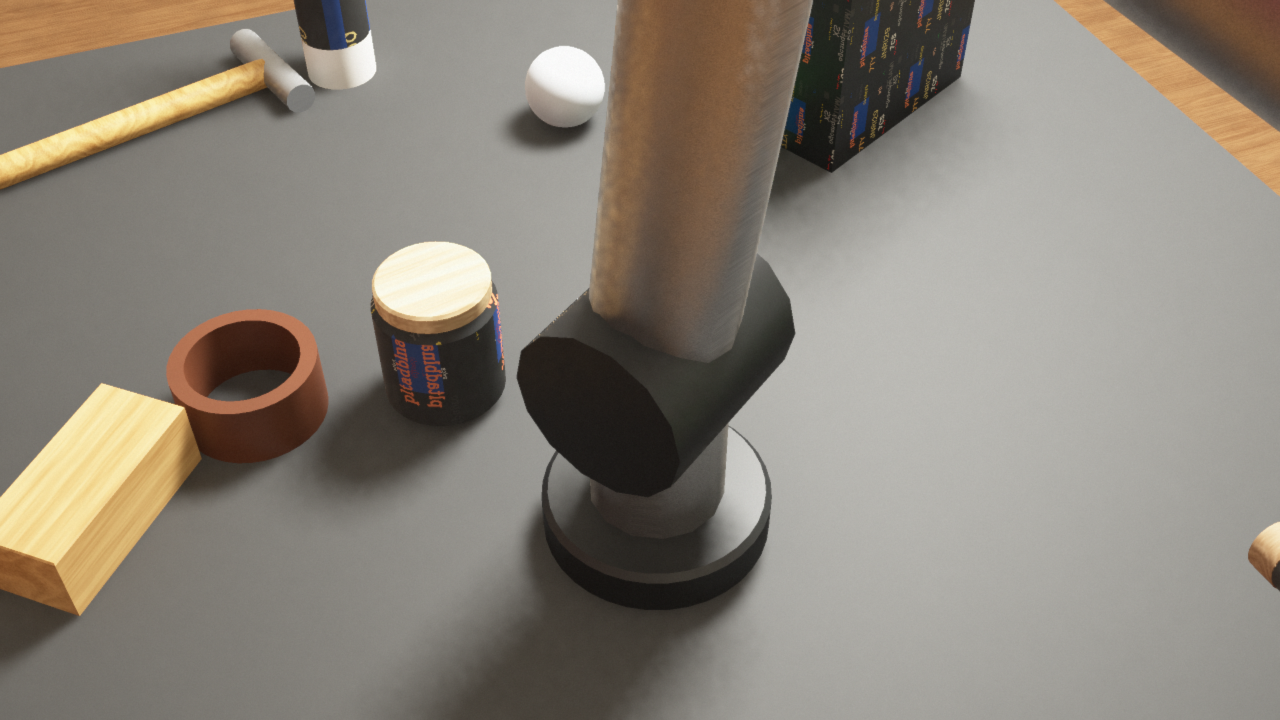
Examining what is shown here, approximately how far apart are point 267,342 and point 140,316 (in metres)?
0.125

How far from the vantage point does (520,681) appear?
812 millimetres

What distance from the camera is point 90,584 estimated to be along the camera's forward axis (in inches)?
33.30

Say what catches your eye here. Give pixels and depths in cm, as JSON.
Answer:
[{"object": "hammer", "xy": [165, 110], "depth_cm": 117.9}, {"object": "jar", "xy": [438, 333], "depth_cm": 89.1}]

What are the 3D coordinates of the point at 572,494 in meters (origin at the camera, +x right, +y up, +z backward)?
(-0.042, -0.083, -0.865)

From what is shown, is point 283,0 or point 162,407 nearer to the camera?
point 162,407

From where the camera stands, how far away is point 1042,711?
797mm

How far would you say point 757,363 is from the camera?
2.540 feet

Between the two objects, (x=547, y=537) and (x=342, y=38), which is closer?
(x=547, y=537)

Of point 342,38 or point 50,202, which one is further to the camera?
point 342,38

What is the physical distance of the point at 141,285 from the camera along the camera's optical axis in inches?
41.50

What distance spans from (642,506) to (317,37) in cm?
59.1

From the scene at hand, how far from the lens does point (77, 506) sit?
838mm

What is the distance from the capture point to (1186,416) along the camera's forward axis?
95.7 centimetres

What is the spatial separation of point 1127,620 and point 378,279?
50.9 centimetres

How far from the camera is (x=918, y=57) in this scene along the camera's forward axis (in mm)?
1164

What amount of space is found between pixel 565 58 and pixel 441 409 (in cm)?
36.1

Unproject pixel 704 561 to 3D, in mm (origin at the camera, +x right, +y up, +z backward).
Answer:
(38, -119, -829)
